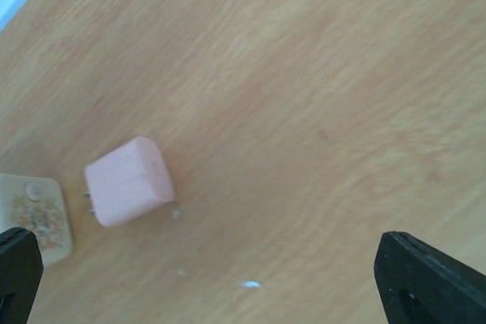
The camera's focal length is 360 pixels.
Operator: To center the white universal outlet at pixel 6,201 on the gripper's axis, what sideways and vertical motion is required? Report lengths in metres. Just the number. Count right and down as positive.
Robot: -0.122, 0.065
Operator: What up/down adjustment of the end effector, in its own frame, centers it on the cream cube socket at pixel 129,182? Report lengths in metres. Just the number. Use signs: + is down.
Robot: 0.052
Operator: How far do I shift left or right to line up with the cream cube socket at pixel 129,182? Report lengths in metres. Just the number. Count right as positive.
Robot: -0.047
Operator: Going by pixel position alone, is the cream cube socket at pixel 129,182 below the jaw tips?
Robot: no
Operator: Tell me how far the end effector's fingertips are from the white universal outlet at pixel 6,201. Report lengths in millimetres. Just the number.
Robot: 171
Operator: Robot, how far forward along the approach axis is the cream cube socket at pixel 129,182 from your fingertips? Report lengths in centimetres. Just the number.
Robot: 10.3
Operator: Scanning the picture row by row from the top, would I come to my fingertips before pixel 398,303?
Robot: yes
